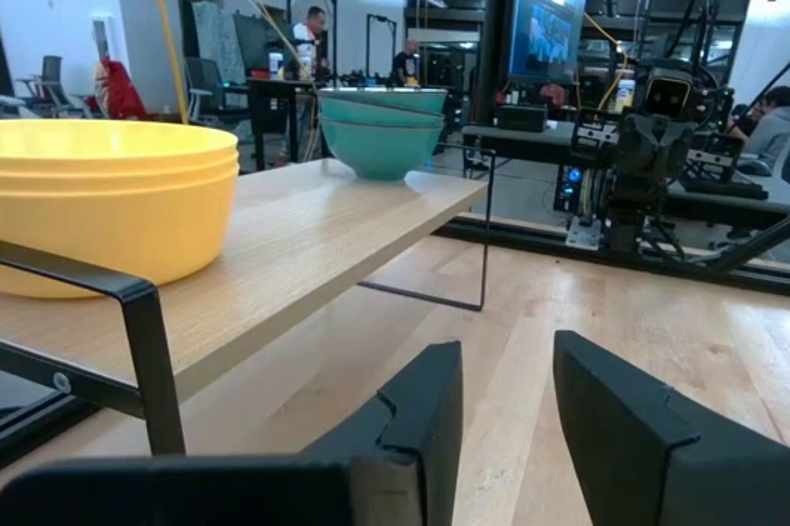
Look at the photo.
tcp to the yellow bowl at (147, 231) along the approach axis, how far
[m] Around 0.097 metres forward.
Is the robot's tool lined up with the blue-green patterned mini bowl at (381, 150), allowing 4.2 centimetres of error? no
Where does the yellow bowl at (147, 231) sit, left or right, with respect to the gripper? Should be left.
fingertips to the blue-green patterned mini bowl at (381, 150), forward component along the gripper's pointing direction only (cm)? 35.0 centimetres in the pointing direction.
